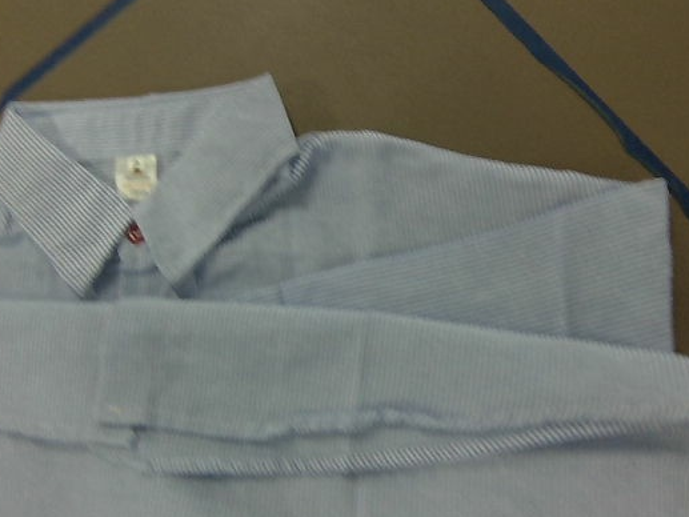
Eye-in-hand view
The distance between the camera and point (592, 168) comes out to 31.1 cm.
The depth at point (377, 515) is 29.0 cm.
Point (423, 288) and point (439, 153) are 7.2 cm apart.
Along the camera's viewing axis, point (439, 153) is 32.4 cm out.
In this image, the depth of point (423, 288) is roughly 31.1 cm.
The estimated distance from point (377, 515) to point (236, 208) is 16.7 cm.
Point (476, 171) sits 31.9 cm from the camera.
